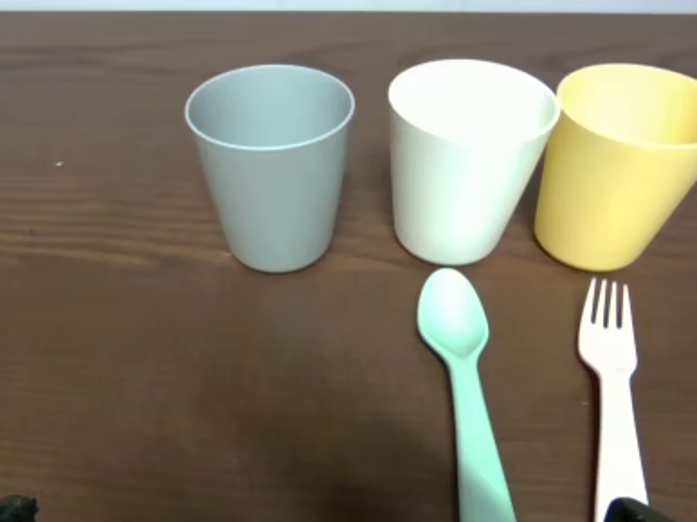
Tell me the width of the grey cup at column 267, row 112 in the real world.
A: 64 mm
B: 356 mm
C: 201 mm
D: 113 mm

A

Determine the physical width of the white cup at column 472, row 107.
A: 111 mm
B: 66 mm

B

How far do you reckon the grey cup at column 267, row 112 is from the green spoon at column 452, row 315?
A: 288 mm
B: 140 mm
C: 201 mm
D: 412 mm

B

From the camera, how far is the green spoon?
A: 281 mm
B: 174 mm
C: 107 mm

A

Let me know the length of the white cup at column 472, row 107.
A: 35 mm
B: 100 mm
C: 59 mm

B

